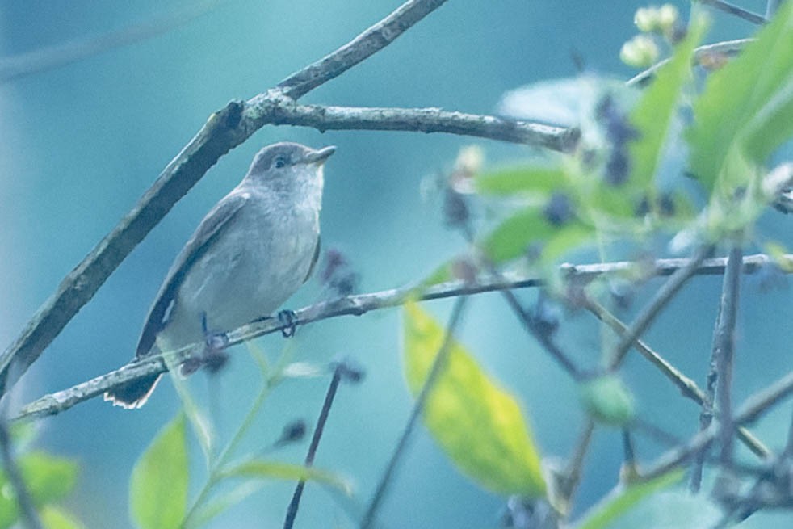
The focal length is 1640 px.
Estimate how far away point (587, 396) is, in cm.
27.7
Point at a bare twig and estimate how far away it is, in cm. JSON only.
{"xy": [407, 123], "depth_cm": 56.1}
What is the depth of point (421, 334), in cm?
29.0
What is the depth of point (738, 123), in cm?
28.2
